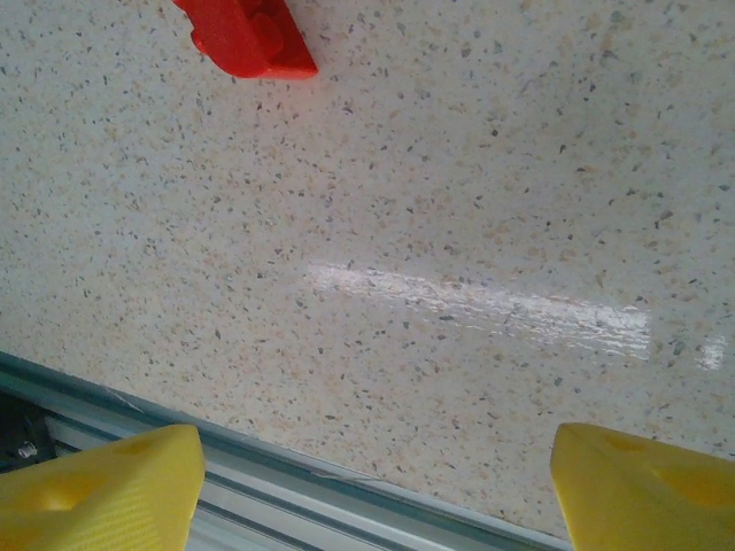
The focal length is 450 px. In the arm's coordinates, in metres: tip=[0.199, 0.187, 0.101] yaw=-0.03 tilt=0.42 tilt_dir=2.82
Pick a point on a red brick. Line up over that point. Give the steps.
Red brick: at (247, 35)
Going straight down, the gripper lands at: (468, 294)
Offset right in the image ≈ -0.067 m
Offset up in the image ≈ 0.090 m
Image right, in the arm's axes = (cos(yaw), sin(yaw)) = (cos(-0.03), sin(-0.03)) = (1.000, -0.030)
Image up, in the arm's axes = (-sin(yaw), cos(yaw)) = (0.030, 1.000)
Move = offset right × image right + offset up × image up = -0.067 × (1.000, -0.030) + 0.090 × (0.030, 1.000) = (-0.064, 0.092) m
Goal = tip + move = (0.199, 0.187) + (-0.064, 0.092) = (0.135, 0.279) m
Length of the move = √((-0.064)² + 0.092²) = 0.112 m
Lined up before the move (within 0.02 m)? 0.112 ≥ 0.02, so no
